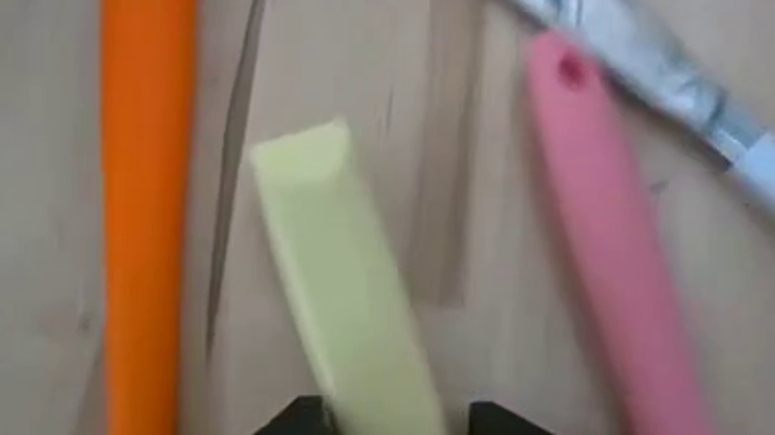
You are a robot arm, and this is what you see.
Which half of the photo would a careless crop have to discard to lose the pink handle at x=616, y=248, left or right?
right
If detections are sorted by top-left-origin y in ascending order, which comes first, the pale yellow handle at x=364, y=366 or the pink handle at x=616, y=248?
the pink handle
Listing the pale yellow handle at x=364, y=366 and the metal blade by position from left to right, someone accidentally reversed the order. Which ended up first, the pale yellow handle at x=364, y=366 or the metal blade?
the metal blade
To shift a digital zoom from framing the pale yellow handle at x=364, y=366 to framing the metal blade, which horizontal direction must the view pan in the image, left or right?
right
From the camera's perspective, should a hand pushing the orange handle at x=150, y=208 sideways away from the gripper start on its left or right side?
right
